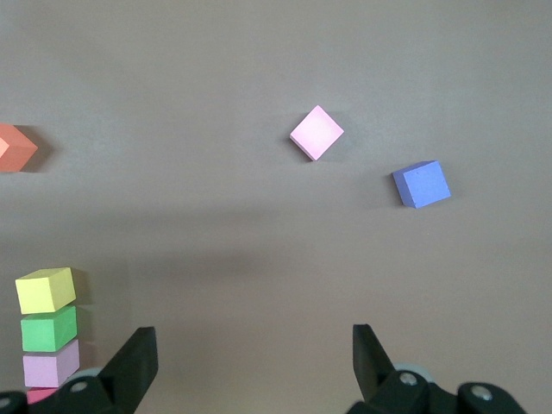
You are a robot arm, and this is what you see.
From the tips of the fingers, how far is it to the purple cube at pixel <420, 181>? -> Roughly 44.2 cm
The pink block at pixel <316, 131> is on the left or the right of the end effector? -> Right
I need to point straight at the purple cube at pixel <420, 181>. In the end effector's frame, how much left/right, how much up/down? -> 23.9 cm to the right; 6.0 cm up
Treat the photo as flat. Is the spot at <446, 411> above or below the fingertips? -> Below
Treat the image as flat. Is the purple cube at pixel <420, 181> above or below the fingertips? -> Above
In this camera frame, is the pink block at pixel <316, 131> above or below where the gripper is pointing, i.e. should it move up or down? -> Up
